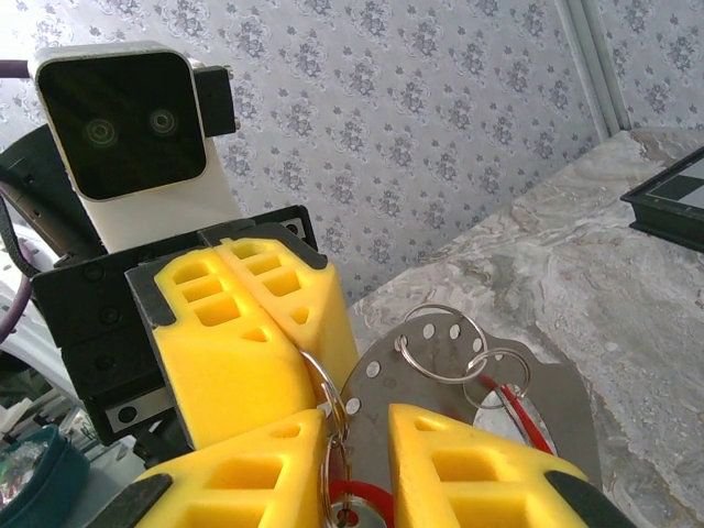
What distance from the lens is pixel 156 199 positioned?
0.484ft

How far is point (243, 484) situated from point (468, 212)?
0.75 meters

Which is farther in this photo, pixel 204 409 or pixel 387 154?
pixel 387 154

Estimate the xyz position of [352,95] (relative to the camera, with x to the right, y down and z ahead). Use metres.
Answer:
(-0.001, -0.264, 0.669)

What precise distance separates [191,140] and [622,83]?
79.7cm

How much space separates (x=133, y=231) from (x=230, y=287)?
59 mm

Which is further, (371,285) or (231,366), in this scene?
(371,285)

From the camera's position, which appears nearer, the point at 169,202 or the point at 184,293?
the point at 184,293

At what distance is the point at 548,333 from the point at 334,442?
40.8cm

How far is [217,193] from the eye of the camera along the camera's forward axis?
161mm

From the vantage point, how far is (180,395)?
10.2 centimetres

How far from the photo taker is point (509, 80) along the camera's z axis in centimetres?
71.2

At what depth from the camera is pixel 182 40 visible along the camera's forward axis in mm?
598

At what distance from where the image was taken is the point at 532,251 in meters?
0.57

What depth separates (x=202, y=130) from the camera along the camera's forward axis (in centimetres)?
14.6

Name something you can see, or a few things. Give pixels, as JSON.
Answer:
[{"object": "glossy red key", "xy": [358, 493]}]

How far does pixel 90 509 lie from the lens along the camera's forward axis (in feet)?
2.04

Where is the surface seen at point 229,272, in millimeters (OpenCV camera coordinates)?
(-35, 2, 121)
